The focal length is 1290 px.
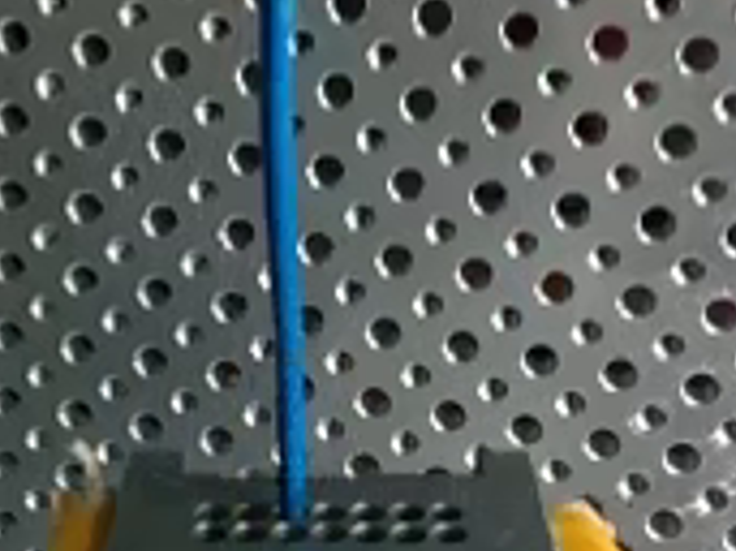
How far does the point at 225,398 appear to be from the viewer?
342 mm

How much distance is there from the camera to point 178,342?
339 mm

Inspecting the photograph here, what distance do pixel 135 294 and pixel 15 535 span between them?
8.7 centimetres

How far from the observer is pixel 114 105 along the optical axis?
1.045 ft

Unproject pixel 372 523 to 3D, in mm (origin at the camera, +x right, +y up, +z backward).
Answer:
(0, -23, -118)

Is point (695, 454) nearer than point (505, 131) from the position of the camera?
No

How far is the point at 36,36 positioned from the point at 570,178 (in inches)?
5.22

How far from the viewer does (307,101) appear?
312 millimetres

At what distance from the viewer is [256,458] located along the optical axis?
34.9cm

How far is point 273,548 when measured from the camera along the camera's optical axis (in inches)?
4.52

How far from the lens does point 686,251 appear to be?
31.4 cm

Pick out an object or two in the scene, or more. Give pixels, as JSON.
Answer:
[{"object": "blue cable", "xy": [286, 148]}]

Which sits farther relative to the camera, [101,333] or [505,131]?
[101,333]

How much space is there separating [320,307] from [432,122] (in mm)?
56

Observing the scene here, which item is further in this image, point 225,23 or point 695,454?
point 695,454

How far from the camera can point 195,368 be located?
34.1cm

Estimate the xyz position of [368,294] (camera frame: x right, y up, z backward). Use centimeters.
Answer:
(0.0, -0.5, -32.8)
